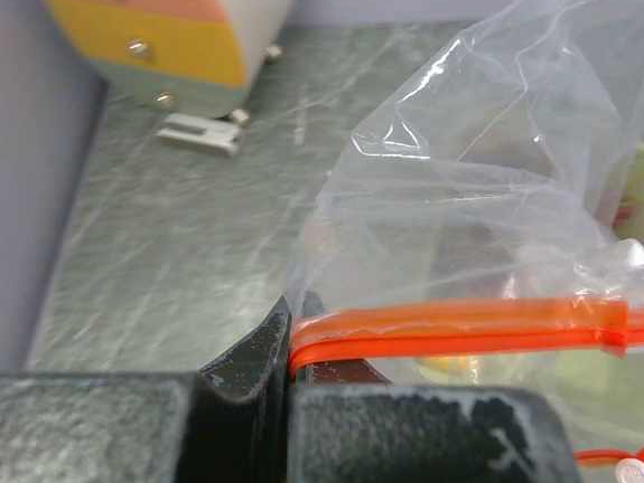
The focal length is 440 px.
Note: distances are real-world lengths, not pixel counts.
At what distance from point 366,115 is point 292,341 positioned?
52.7 cm

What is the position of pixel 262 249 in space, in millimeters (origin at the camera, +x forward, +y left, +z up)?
(508, 69, -10)

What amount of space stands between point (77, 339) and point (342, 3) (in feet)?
1.850

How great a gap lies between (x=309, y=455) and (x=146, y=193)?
571 millimetres

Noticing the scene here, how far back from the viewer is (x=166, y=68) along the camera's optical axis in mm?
500

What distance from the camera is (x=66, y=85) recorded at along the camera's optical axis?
58.1 cm

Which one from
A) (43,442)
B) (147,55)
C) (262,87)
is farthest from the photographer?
(262,87)

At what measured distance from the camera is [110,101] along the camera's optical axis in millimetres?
626

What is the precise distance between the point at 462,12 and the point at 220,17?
1.299 ft

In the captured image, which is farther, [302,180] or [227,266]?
[302,180]

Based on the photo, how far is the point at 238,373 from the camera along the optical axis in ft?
0.259

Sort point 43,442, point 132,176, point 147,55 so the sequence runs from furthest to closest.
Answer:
point 132,176 > point 147,55 > point 43,442

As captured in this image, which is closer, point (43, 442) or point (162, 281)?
point (43, 442)

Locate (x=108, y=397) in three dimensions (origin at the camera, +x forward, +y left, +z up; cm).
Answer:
(3.4, 1.7, -1.2)

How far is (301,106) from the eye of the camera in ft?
1.961

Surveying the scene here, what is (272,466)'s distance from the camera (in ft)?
0.209

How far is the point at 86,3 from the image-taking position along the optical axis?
449mm

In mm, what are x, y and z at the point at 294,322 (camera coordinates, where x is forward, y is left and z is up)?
(110, 7, -20)

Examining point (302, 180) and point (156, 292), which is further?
point (302, 180)

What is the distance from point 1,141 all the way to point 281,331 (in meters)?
0.515

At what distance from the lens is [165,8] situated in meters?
0.425

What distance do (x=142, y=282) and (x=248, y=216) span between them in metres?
0.143

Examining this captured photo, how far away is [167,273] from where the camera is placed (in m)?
0.503
